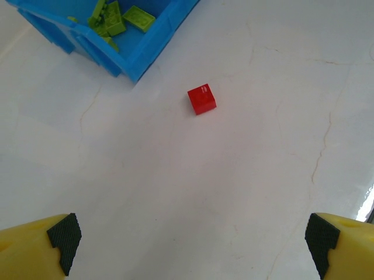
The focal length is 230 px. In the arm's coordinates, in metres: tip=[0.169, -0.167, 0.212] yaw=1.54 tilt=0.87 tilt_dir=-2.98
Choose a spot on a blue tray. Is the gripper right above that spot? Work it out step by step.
Blue tray: at (147, 52)
Spot straight below the gripper: (229, 233)
Offset right in the picture ≈ -0.101 m
Offset up in the picture ≈ 0.254 m
Picture right, in the arm's axes = (cos(yaw), sin(yaw)) = (cos(1.54), sin(1.54)) = (0.031, 1.000)
Picture up, in the arm's axes = (-sin(yaw), cos(yaw)) = (-1.000, 0.031)
Move = offset right × picture right + offset up × picture up = -0.101 × (0.031, 1.000) + 0.254 × (-1.000, 0.031) = (-0.257, -0.093) m
Goal = tip + move = (0.169, -0.167) + (-0.257, -0.093) = (-0.088, -0.260) m
Distance to move = √((-0.257)² + (-0.093)²) = 0.273 m
Lined up (within 0.02 m)? 0.273 ≥ 0.02, so no
